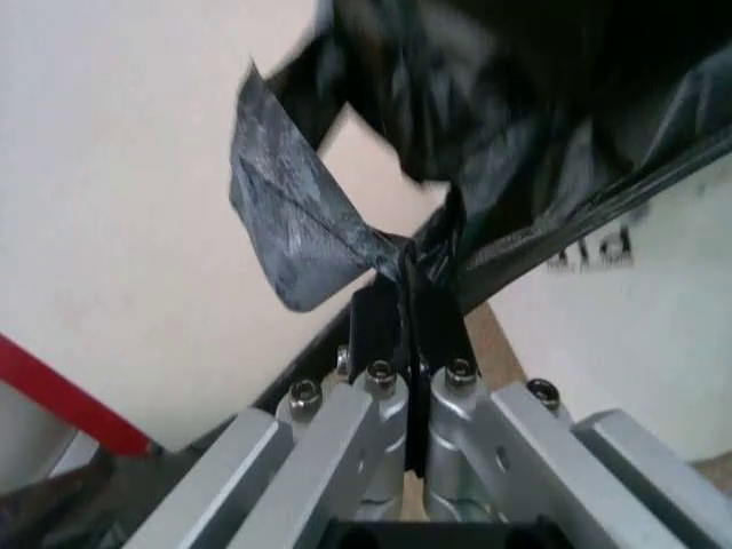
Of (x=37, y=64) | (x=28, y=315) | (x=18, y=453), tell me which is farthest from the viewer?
(x=18, y=453)

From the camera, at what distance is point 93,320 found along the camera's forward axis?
0.427 m

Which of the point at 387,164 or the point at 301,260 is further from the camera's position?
the point at 387,164

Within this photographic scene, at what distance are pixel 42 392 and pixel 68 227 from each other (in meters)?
0.287

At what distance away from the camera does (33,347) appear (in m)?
0.418

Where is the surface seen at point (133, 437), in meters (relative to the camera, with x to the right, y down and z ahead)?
(-0.386, 0.193, 0.610)

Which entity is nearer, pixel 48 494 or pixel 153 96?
pixel 153 96

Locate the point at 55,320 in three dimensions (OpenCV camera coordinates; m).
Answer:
(-0.351, 0.032, 0.414)

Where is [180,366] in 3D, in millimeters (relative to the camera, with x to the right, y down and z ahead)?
(-244, 83, 485)

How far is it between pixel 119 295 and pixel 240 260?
139mm

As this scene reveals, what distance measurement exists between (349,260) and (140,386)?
0.456 m

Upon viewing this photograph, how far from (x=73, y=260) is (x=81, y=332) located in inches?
2.82

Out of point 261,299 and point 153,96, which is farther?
point 261,299

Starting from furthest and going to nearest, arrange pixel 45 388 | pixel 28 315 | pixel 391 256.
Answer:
1. pixel 45 388
2. pixel 28 315
3. pixel 391 256

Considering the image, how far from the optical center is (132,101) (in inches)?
14.10

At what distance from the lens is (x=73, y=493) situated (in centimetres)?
42.3

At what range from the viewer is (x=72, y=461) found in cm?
69.0

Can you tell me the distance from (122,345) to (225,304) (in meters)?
0.127

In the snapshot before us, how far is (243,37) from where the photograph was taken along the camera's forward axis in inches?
14.45

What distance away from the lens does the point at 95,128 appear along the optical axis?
1.170 feet

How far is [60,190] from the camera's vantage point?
36.7cm

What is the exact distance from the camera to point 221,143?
0.399 meters

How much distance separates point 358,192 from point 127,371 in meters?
0.338
